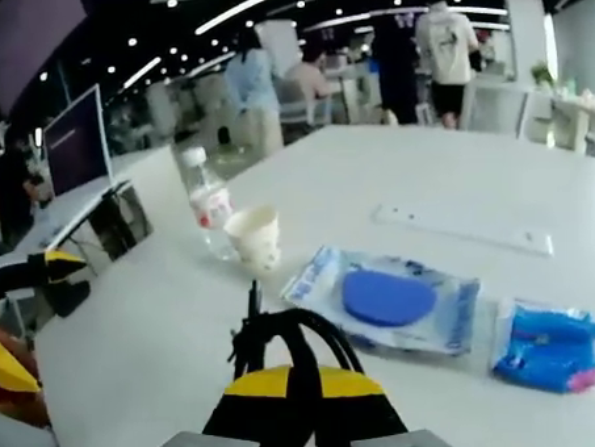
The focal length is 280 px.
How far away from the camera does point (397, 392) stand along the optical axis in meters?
0.196

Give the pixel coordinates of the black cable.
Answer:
(272,330)

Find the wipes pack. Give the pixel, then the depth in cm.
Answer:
[388, 301], 27.1 cm

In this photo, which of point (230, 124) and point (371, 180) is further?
point (230, 124)

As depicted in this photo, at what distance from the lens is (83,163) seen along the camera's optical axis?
52.7 centimetres

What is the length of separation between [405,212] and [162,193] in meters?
1.824

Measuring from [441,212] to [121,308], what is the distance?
54.7cm

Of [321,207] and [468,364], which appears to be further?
[321,207]

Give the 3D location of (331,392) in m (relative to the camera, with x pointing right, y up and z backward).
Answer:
(0.011, -0.055, -0.078)

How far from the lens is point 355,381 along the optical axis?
0.087m

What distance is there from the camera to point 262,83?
7.620 feet

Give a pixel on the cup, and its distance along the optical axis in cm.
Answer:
(254,238), 32.7 cm

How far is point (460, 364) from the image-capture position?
198 mm

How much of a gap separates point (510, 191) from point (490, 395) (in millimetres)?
414

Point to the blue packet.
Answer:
(548, 350)

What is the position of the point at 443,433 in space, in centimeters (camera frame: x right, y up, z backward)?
(11.6, -16.3, -15.0)

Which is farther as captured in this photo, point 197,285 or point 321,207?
point 321,207

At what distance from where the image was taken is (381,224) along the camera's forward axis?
41.8 cm

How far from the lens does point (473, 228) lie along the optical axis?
1.169ft

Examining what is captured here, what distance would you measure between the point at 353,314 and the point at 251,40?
274.3 cm

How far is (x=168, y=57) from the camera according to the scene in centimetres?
428.2
